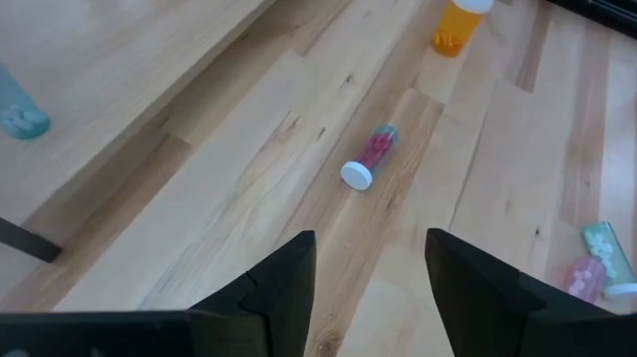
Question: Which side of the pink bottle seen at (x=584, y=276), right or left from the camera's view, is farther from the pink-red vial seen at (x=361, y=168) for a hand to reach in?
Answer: right

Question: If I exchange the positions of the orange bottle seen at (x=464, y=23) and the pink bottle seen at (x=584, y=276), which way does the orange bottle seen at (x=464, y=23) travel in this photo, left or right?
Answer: right

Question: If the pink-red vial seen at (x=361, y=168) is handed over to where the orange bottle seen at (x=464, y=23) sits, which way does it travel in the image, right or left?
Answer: right

